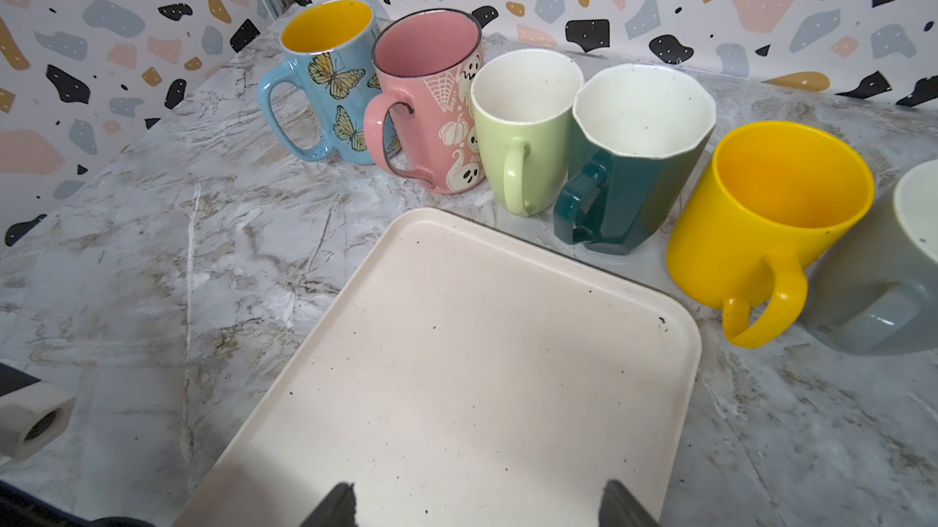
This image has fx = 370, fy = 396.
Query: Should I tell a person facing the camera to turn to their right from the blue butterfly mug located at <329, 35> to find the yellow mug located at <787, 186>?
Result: no
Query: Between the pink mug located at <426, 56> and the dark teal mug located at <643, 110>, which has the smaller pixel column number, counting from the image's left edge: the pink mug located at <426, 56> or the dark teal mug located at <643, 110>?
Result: the pink mug
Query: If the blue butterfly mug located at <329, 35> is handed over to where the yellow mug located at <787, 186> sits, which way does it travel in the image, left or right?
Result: right
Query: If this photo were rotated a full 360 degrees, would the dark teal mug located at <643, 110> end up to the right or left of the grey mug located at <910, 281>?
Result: left
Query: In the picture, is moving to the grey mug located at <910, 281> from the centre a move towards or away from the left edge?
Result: away from
